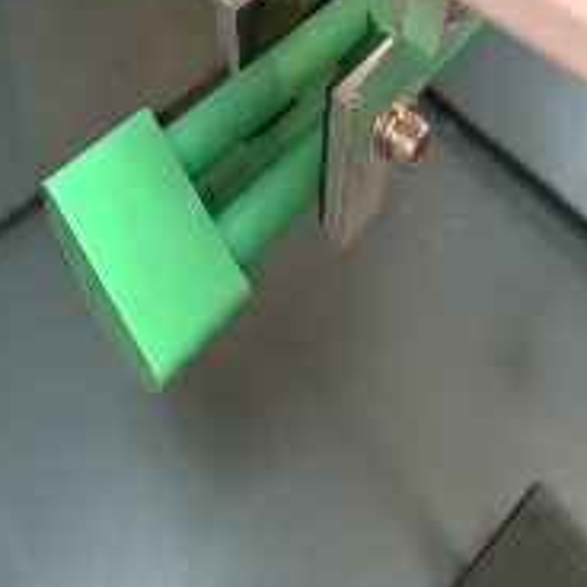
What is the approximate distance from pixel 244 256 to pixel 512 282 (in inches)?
6.22

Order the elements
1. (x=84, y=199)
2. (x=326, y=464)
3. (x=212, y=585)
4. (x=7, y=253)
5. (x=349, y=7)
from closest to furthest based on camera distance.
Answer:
(x=84, y=199), (x=349, y=7), (x=212, y=585), (x=326, y=464), (x=7, y=253)

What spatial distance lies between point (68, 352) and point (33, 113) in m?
0.09

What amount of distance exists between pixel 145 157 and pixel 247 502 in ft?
0.36

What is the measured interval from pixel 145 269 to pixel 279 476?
0.10 metres

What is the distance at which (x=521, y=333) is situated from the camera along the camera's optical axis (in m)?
0.22

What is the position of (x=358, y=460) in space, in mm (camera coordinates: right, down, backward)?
(25, 48, -193)

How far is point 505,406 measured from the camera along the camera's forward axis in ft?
0.68

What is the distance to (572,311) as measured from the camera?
22.9cm

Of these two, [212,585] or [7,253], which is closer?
[212,585]

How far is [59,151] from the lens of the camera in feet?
0.74

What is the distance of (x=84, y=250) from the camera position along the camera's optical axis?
103 millimetres

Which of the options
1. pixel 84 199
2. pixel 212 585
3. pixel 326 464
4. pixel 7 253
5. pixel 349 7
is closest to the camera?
pixel 84 199

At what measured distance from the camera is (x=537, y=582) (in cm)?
15.6

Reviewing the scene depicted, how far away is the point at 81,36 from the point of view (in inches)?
8.85

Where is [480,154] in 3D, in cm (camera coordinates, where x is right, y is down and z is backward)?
(10.0, -5.6, -26.6)

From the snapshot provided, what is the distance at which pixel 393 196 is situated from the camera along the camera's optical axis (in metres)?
0.25

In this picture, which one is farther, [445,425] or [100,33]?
[100,33]

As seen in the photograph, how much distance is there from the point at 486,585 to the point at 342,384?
73 mm

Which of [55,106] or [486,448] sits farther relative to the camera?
[55,106]

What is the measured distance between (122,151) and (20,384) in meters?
0.12

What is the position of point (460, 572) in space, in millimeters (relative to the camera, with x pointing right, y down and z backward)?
(59, 74, -180)

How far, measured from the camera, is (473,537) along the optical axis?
185 millimetres
